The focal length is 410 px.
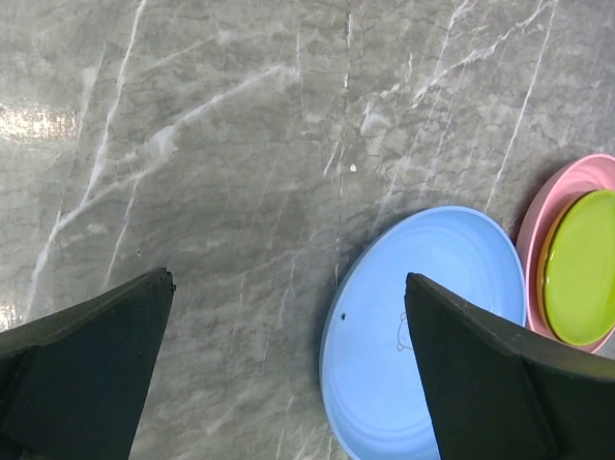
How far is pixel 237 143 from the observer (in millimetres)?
231

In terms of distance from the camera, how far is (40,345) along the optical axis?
7.7 centimetres

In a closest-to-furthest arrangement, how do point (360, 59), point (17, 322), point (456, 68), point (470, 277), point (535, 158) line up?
point (17, 322) < point (360, 59) < point (456, 68) < point (470, 277) < point (535, 158)

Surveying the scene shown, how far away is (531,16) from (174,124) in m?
0.32

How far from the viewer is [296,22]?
0.24m

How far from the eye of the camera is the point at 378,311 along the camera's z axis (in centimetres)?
29.1

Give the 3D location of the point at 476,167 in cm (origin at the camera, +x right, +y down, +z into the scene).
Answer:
(13.8, -5.1, 33.1)

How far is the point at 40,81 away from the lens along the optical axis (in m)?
0.18

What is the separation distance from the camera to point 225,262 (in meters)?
0.24

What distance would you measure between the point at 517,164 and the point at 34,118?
1.162ft

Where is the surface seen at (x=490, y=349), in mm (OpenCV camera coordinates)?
(37, 24, 81)

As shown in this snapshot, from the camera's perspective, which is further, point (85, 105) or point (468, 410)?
point (85, 105)

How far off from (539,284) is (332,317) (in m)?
0.21

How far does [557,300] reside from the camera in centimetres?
38.1

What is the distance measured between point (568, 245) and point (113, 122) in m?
0.39

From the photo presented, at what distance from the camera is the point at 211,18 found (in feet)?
0.71

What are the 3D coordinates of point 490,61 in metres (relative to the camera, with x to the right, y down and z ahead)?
(0.147, -0.135, 0.324)

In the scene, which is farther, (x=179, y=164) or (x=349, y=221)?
(x=349, y=221)

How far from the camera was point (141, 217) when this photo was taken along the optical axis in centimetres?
21.1

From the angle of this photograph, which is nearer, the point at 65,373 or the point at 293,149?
the point at 65,373

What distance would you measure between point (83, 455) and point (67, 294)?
128mm

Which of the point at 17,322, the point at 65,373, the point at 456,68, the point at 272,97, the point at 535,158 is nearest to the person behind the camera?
the point at 65,373

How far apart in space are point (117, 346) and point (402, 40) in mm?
264
